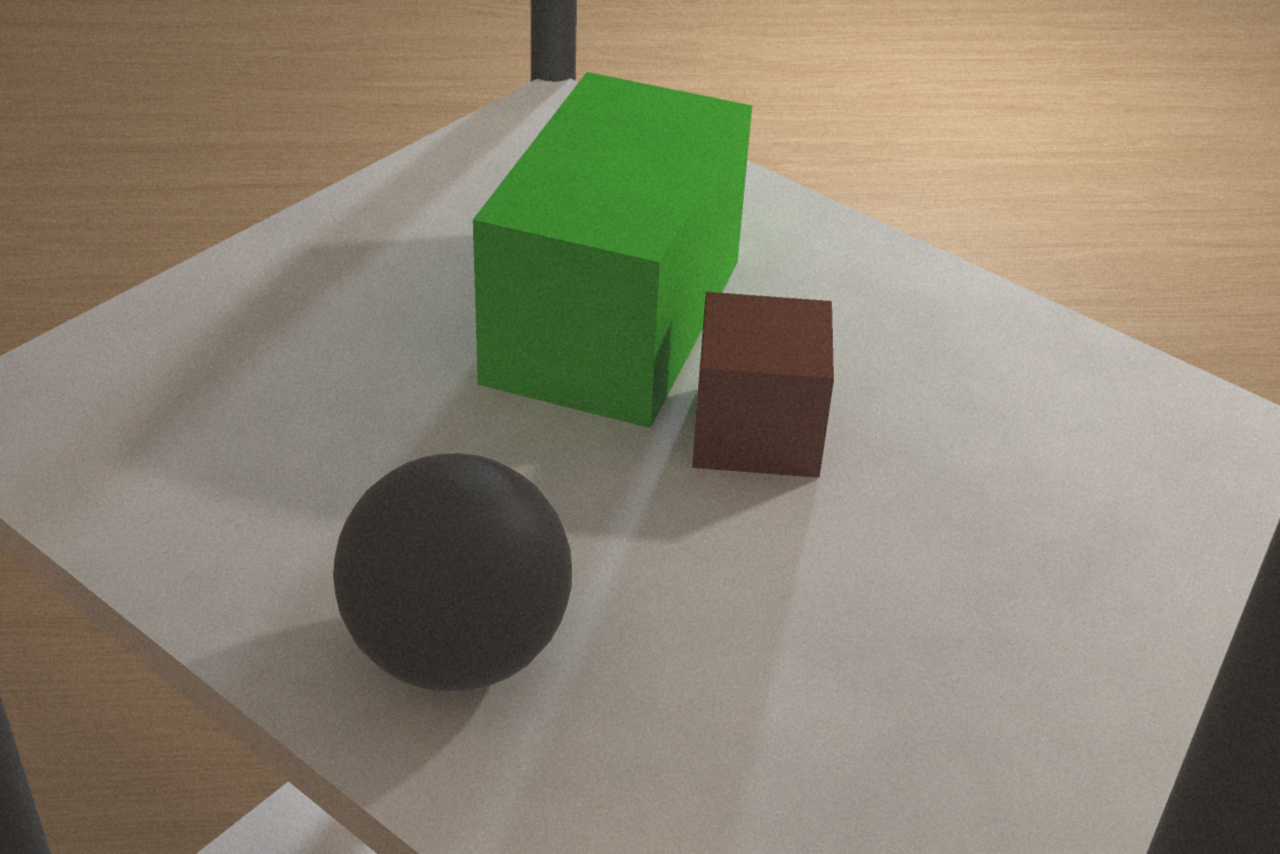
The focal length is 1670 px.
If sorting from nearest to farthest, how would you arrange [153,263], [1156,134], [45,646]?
[45,646]
[153,263]
[1156,134]

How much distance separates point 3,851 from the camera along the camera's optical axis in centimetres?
59.5

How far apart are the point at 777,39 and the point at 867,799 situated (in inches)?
39.06

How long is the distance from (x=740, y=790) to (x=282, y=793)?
15.16 inches

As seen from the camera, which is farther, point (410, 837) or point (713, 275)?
point (713, 275)

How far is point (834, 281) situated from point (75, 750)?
1.397 feet

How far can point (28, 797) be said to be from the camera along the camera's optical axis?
0.588 meters

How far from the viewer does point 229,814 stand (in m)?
0.729

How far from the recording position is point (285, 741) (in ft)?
1.292

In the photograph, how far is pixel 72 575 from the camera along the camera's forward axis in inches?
17.01

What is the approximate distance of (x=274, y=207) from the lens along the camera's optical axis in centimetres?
109.2

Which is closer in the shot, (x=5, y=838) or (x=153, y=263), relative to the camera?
(x=5, y=838)

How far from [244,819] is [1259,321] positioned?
686 millimetres

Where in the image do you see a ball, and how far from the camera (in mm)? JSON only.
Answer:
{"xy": [452, 572], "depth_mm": 371}

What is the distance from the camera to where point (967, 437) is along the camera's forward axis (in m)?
0.488

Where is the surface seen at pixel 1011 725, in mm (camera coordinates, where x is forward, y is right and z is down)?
(406, 91, 73)

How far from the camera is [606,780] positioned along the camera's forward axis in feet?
1.276

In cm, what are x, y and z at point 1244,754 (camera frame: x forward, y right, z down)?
(18.5, 6.7, 3.6)
